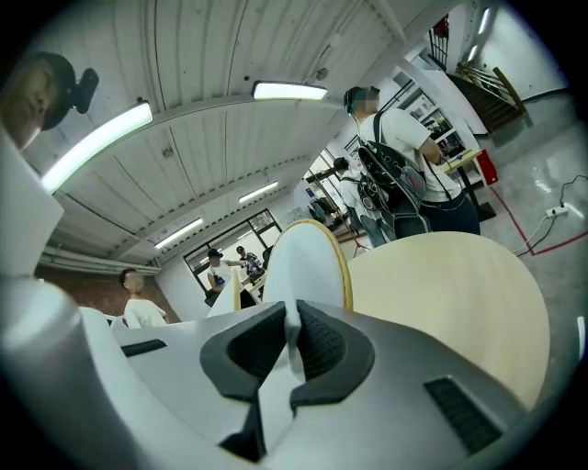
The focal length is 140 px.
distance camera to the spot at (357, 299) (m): 0.51
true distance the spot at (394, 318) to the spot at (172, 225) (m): 4.05
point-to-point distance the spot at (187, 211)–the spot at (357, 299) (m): 3.29
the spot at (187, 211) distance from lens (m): 2.56
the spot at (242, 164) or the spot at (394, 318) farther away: spot at (242, 164)
